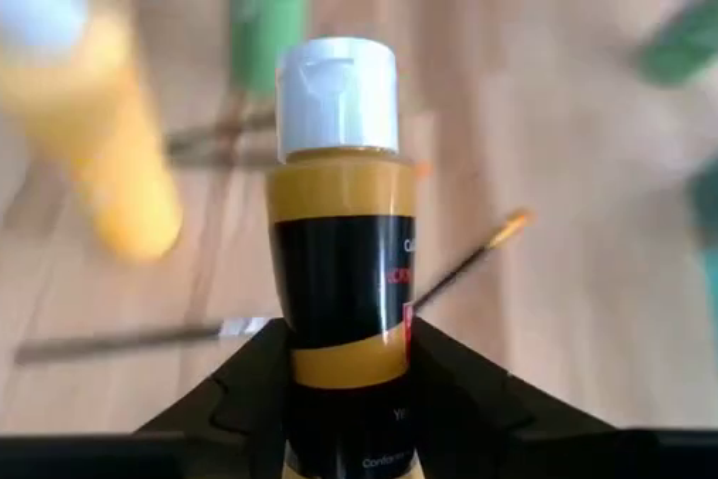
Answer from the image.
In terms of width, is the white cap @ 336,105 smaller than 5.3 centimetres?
Yes.
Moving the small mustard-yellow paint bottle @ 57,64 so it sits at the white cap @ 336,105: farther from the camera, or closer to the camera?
Closer.
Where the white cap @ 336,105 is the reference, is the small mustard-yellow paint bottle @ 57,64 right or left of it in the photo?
Left.
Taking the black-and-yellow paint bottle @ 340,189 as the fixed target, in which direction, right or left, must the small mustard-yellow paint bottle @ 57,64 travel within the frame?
Right.
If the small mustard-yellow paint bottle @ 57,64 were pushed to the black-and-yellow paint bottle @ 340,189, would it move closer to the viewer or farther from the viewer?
Closer.
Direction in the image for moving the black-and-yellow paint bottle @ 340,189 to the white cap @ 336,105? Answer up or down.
Up.
